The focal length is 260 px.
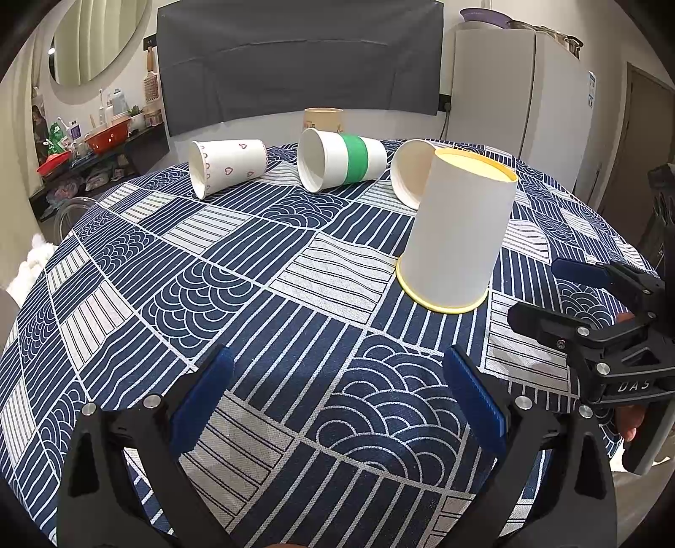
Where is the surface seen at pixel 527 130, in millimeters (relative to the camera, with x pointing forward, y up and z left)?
(592, 484, -638)

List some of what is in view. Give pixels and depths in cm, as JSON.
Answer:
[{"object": "tan cup", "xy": [323, 120], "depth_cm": 27.9}, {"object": "heart-print cup", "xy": [228, 167], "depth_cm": 26.3}, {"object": "grey covered chair", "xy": [299, 58], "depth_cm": 69.8}, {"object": "patterned tablecloth", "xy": [252, 295], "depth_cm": 16.8}, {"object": "green-banded cup", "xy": [341, 160], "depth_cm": 25.1}]

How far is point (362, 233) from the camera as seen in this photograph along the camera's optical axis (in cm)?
22.2

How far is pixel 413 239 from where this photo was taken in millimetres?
162

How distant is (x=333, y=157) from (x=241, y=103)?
2.679 feet

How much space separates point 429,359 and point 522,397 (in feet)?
0.236

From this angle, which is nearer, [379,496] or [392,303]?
[379,496]

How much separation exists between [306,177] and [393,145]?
259 millimetres

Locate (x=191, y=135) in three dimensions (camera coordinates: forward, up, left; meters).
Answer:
(0.794, 0.546, 0.568)

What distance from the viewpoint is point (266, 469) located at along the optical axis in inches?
3.52

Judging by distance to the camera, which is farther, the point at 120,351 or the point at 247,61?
the point at 247,61

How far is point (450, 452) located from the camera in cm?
9.4

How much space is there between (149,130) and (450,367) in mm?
1041

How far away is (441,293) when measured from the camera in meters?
0.154

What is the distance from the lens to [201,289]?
0.561 ft

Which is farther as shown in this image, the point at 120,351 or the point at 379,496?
the point at 120,351

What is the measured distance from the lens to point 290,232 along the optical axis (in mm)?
225

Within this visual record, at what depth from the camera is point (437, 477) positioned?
8.5cm
